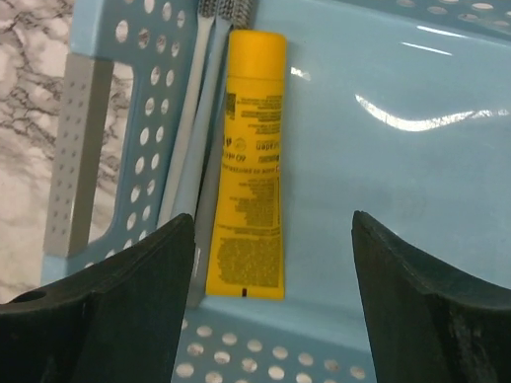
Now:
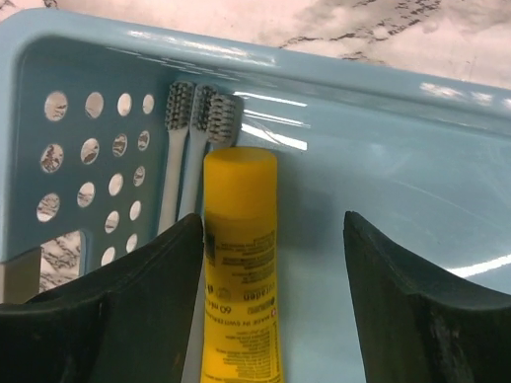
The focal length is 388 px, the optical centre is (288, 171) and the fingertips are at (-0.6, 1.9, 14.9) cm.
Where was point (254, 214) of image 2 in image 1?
[268, 75]
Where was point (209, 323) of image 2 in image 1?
[225, 173]
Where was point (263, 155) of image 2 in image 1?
[276, 34]
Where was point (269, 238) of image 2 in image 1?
[278, 100]
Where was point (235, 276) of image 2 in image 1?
[250, 127]
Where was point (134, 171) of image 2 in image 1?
[173, 42]
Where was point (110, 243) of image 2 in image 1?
[153, 95]
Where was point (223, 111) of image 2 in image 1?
out of view
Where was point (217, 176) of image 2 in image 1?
[240, 41]
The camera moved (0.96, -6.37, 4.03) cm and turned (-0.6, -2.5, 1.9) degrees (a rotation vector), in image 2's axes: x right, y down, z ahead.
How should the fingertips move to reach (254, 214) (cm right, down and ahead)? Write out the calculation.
Match in image 1: (268, 75)
Lens distortion: small
Corrected for the turn = (268, 75) rotated by (0.6, 2.5, -1.9) degrees = (282, 71)
Parallax in y = 71 − 214 = -143 px
Pixels from centre = 71 − 171 = -100 px
Depth = (focal length × move down − pixels from centre × move ahead) / parallax = (388 × (-6.37) − (-100) × 4.03) / (-143) = (-2471.56 − (-403)) / (-143) = -2068.56 / (-143) = 14.5 cm
Right of the camera = (x − centre x) × depth / focal length = (254 − 288) × 14.5 / 388 = -1.3 cm
Down from the camera = (y − centre y) × depth / focal length = (214 − 171) × 14.5 / 388 = 1.6 cm
Offset = (right, down, depth) − fingertips = (-1.3, 1.6, 14.5) − (-0.6, 1.9, 14.9) = (-0.7, -0.3, -0.4) cm
Between the fingers? yes
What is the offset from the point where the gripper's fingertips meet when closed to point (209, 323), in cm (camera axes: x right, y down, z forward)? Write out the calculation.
Match in image 1: (225, 173)
Lens distortion: small
Corrected for the turn = (225, 173) rotated by (0.6, 2.5, -1.9) degrees = (242, 171)
Parallax in y = 171 − 323 = -152 px
Pixels from centre = 171 − 171 = 0 px
Depth = (focal length × move down − pixels from centre × move ahead) / parallax = (388 × (-6.37) − 0 × 4.03) / (-152) = (-2471.56 − 0) / (-152) = -2471.56 / (-152) = 16.3 cm
Right of the camera = (x − centre x) × depth / focal length = (209 − 288) × 16.3 / 388 = -3.3 cm
Down from the camera = (y − centre y) × depth / focal length = (323 − 171) × 16.3 / 388 = 6.4 cm
Offset = (right, down, depth) − fingertips = (-3.3, 6.4, 16.3) − (-0.6, 1.9, 14.9) = (-2.7, 4.5, 1.4) cm
Between the fingers? no
